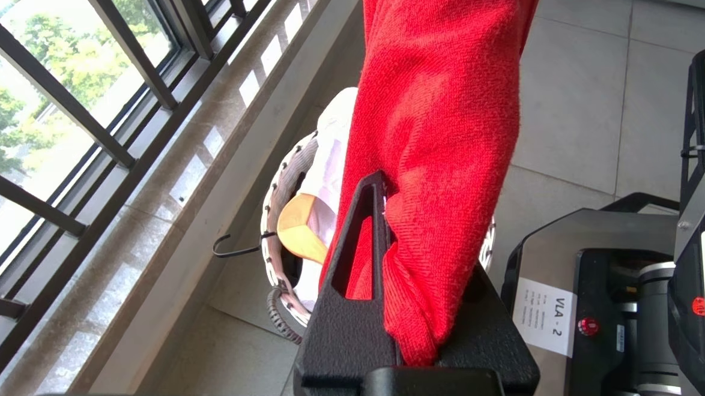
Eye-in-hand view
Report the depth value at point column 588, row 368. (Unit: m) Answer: 0.615 metres.
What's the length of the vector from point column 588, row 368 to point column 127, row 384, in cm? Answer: 80.3 centimetres.
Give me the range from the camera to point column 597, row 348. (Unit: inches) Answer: 24.6 inches.
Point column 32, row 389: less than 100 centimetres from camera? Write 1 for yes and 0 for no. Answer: 1
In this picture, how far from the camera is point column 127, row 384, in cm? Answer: 71.3 centimetres.
